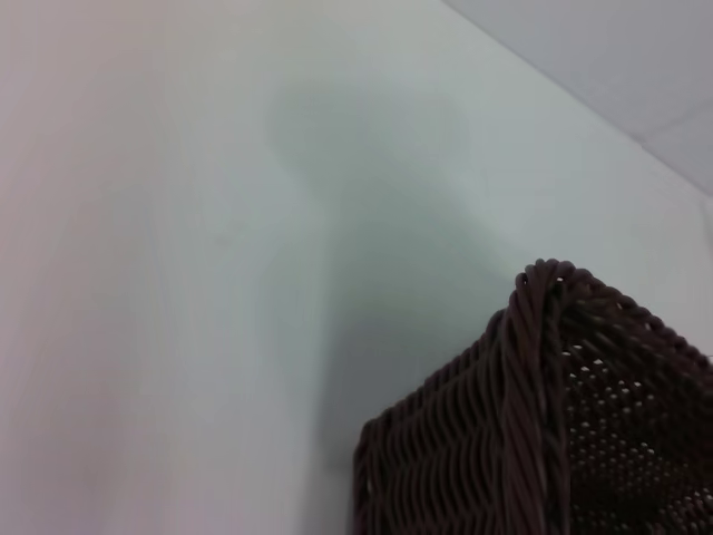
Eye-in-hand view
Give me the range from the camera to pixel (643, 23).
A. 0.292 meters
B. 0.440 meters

B. 0.440 meters

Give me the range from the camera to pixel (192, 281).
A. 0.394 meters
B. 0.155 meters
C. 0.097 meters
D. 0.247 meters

D. 0.247 meters

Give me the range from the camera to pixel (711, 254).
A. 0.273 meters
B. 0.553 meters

B. 0.553 meters

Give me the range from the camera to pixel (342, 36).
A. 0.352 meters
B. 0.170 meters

A. 0.352 meters

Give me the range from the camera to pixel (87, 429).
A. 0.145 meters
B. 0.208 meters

B. 0.208 meters

